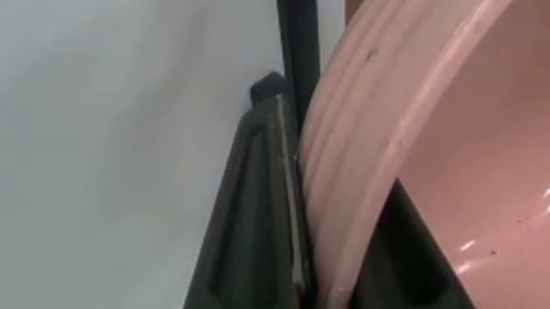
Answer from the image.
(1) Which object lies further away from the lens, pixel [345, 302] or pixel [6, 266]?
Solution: pixel [6, 266]
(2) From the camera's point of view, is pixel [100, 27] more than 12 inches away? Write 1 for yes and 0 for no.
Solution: 0
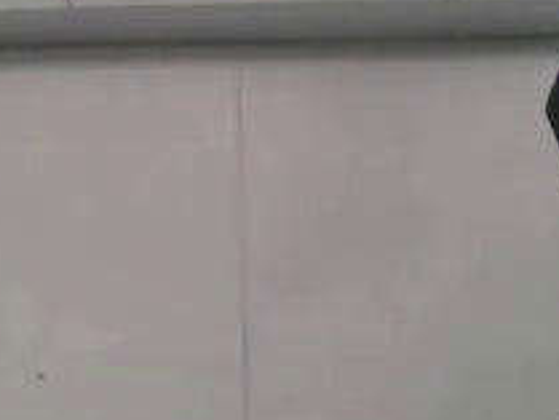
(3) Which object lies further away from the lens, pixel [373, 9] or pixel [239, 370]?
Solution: pixel [373, 9]
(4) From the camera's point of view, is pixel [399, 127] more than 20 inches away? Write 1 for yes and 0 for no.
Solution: 1
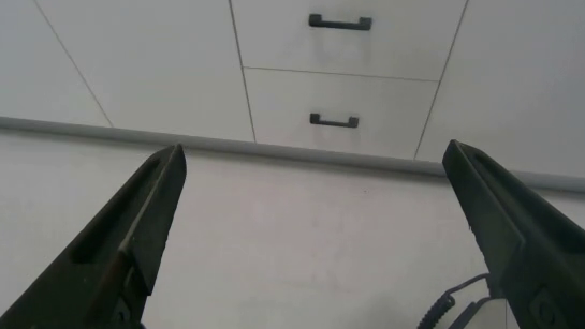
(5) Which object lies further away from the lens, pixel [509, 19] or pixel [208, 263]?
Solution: pixel [208, 263]
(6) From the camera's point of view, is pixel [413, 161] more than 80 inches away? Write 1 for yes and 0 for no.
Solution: 0
